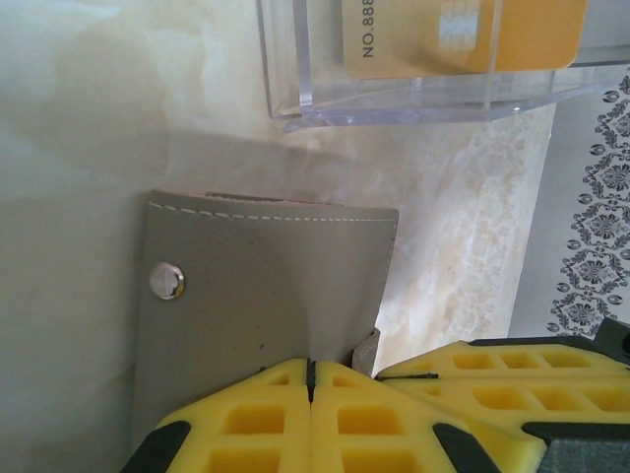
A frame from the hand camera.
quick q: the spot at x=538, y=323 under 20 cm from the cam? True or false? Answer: false
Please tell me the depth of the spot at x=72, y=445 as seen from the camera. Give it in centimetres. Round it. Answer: roughly 7 cm
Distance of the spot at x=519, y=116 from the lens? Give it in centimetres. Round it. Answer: roughly 30 cm
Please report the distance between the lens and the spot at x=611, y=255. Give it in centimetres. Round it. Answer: roughly 46 cm
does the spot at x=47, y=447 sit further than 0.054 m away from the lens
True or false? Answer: true
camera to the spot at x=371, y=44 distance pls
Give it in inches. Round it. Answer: roughly 4 in
